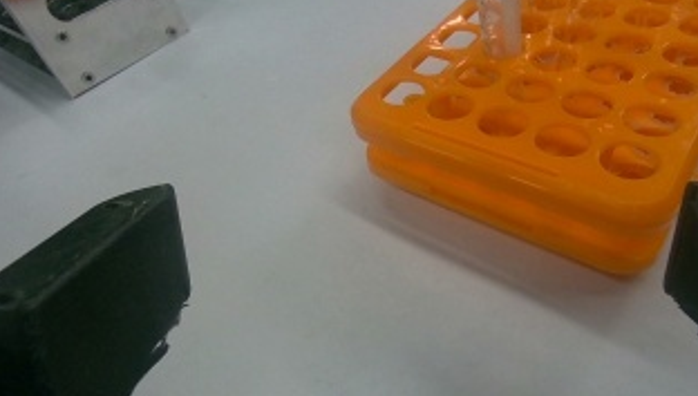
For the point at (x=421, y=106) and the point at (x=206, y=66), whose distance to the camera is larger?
the point at (x=206, y=66)

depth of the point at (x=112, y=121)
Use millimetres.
323 millimeters

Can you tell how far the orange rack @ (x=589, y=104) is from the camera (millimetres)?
174 millimeters

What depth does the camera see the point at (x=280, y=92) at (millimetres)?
307 millimeters

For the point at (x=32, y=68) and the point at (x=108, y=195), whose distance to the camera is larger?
the point at (x=32, y=68)

